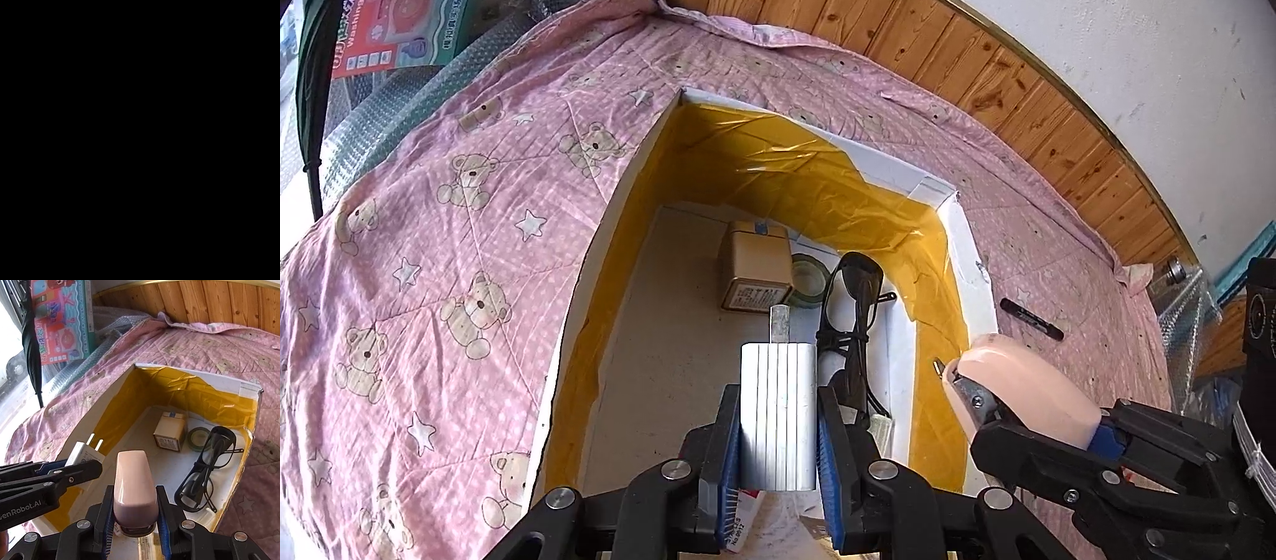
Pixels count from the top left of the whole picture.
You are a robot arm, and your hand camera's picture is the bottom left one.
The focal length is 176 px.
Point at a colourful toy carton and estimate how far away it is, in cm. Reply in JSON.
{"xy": [67, 318], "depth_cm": 54.8}
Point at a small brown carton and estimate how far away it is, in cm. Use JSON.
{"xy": [170, 431], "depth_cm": 28.0}
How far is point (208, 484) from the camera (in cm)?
25.8
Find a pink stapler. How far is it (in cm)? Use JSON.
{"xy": [133, 478], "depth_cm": 10.1}
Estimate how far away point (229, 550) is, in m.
0.060
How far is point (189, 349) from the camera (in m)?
0.447
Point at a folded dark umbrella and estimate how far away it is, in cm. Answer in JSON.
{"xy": [31, 341], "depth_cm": 52.4}
